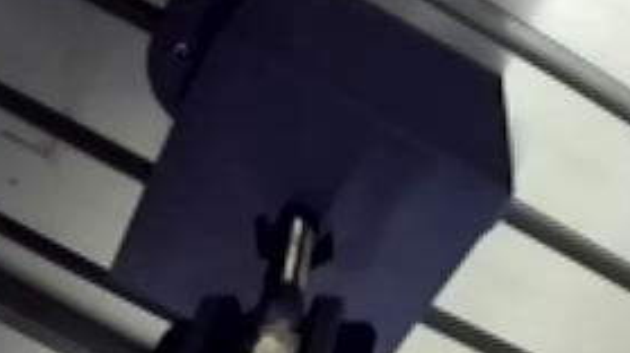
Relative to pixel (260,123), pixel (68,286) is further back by 12.4 cm.
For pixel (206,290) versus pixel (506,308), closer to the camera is pixel (206,290).
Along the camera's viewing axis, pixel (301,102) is 18.9 cm out.
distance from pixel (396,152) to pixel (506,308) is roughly 12.0 cm
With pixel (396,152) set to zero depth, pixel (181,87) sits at 6.5 cm.
